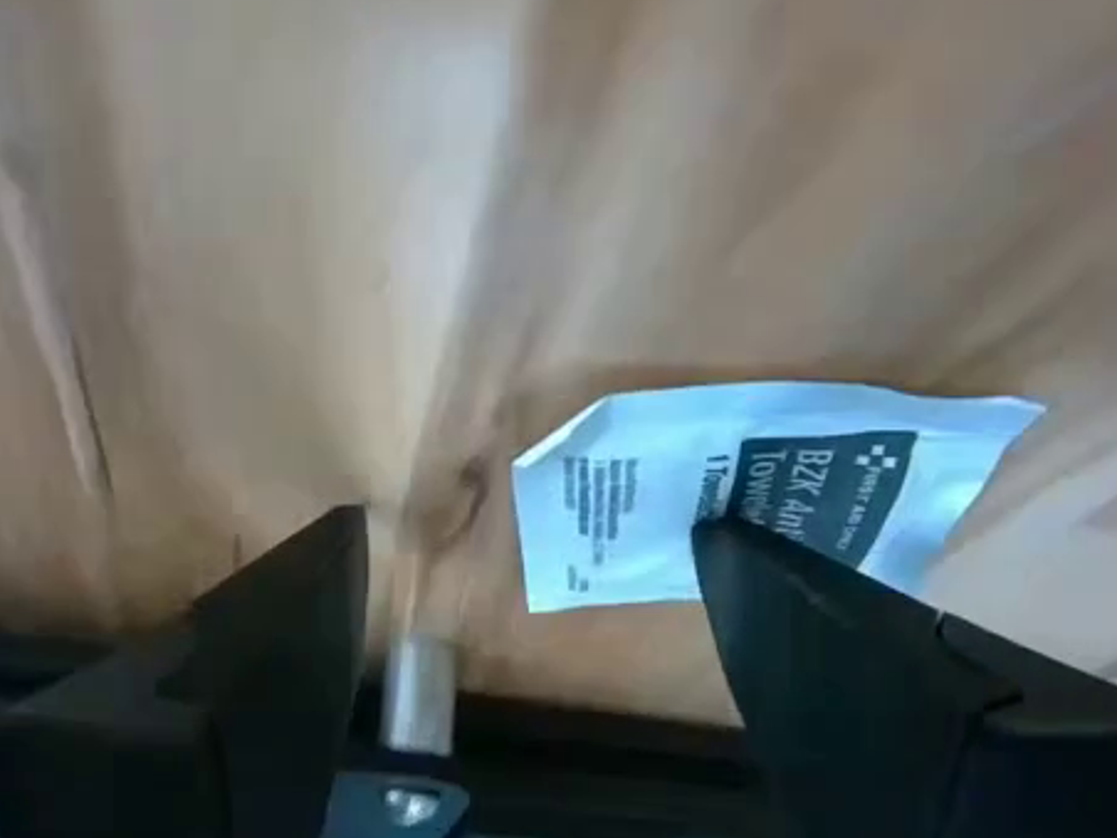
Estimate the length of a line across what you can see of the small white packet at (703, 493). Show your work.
Physical span ≈ 5.8 cm
Endpoints: (516, 504), (987, 478)
Span in pixels = sqrt((987 - 516)^2 + (504 - 478)^2) = 472 px
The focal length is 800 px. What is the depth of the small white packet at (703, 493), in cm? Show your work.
Distance = focal length * physical span / span in pixels = 800 * 5.8 / 472 = 9.8 cm
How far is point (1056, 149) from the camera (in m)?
0.066
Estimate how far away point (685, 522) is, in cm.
10.6
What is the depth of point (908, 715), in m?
0.065
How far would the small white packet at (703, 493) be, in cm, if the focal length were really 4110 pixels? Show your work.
Distance = focal length * physical span / span in pixels = 4110 * 5.8 / 472 = 50.5 cm
